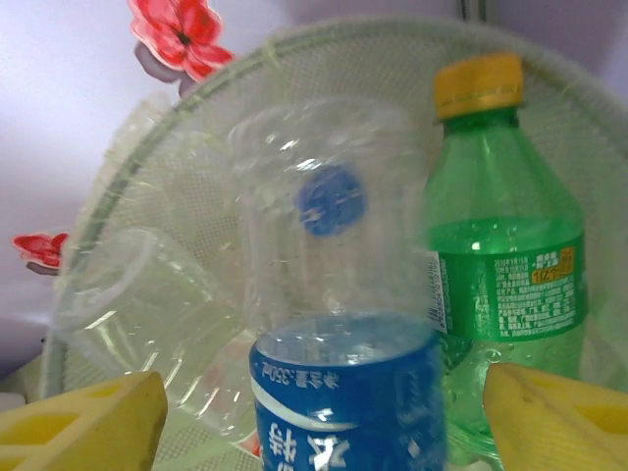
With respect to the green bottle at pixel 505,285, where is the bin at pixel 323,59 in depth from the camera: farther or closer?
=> farther
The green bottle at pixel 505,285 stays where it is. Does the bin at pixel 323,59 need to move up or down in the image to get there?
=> down
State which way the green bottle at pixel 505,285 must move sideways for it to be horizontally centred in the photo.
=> left
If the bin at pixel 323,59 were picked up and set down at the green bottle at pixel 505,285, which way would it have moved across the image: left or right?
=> right
